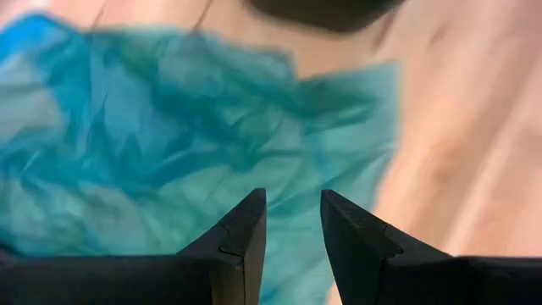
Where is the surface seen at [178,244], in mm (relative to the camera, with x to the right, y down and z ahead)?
(-92, 86, 265)

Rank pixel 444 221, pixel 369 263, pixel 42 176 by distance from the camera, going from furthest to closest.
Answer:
pixel 444 221, pixel 42 176, pixel 369 263

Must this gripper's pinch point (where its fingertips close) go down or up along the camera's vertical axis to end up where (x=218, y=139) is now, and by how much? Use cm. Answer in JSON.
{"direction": "up", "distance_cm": 3.5}

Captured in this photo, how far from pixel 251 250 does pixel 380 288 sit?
0.102 feet

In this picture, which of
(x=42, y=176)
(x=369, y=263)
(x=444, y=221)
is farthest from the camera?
(x=444, y=221)

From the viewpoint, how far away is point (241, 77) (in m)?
0.27

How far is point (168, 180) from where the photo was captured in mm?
265

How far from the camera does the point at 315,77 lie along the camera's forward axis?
0.28 meters

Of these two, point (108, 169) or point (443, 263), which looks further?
point (108, 169)

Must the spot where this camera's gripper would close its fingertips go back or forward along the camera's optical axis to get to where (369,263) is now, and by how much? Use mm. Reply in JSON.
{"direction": "back", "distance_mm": 42}

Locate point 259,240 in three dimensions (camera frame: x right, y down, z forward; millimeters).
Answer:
(-4, 25, 81)

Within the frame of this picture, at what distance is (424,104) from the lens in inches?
11.71

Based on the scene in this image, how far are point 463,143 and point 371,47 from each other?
0.487 feet

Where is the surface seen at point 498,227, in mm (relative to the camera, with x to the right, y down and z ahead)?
(252, 81, 304)

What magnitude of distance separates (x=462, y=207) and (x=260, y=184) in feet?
0.74

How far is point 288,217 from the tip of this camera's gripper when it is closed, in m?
0.17

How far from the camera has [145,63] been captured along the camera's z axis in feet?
0.86

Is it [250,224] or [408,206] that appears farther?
[408,206]

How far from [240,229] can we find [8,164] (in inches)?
11.51

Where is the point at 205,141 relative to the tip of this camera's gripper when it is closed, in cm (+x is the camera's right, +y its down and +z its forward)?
(-7.7, -3.3, 16.0)

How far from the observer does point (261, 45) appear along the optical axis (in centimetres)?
27.9

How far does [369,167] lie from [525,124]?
0.20m

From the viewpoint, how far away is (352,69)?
0.29m

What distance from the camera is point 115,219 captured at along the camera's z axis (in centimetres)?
25.9

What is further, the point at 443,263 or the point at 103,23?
the point at 103,23

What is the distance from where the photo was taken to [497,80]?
0.31m
